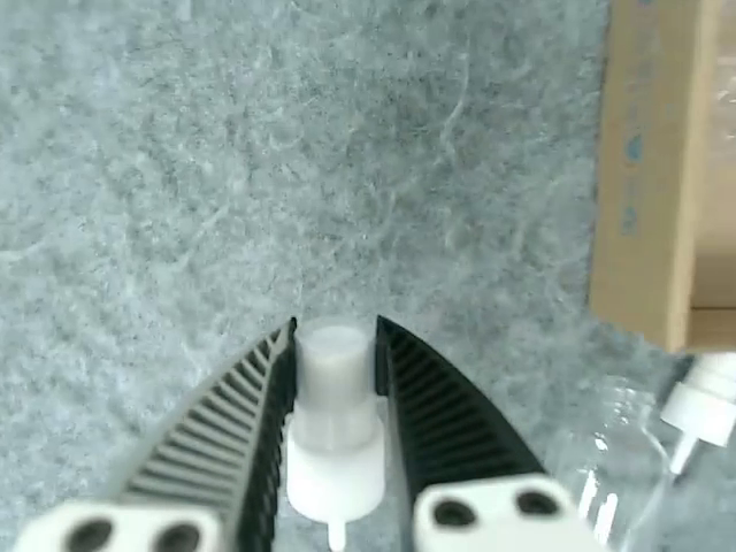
**Question:** For this image, is the spot at pixel 194,326 less than 80 mm away from the camera?
A. Yes
B. No
**Answer:** B. No

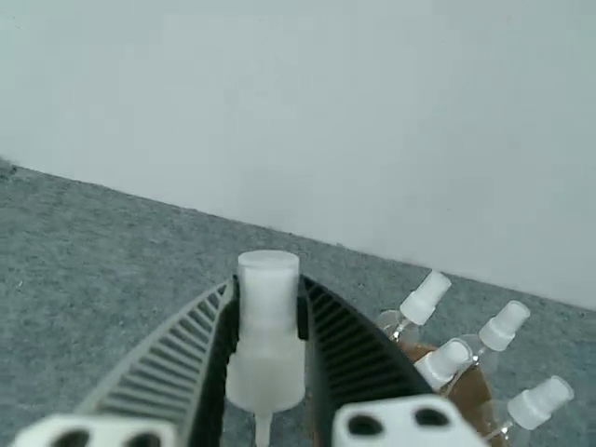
**Question:** For this image, is the spot at pixel 45,413 less than 200 mm away from the camera?
A. Yes
B. No
**Answer:** B. No

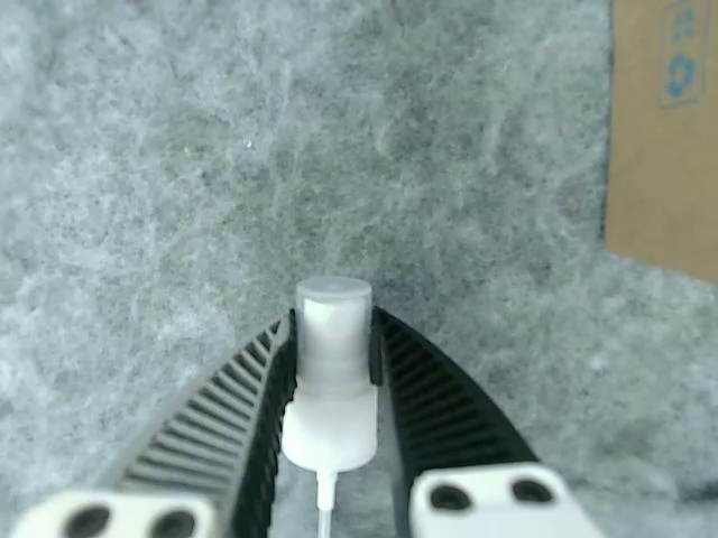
**Question:** For this image, is the spot at pixel 467,479 less than 150 mm away from the camera?
A. Yes
B. No
**Answer:** A. Yes

